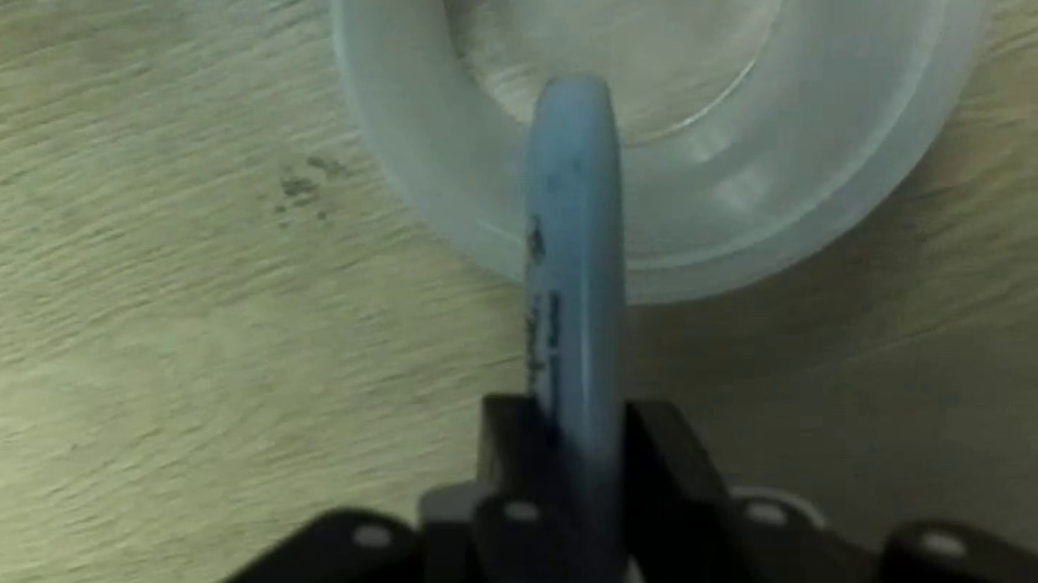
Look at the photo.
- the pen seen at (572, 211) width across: 0.015m
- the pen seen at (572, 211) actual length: 0.066m
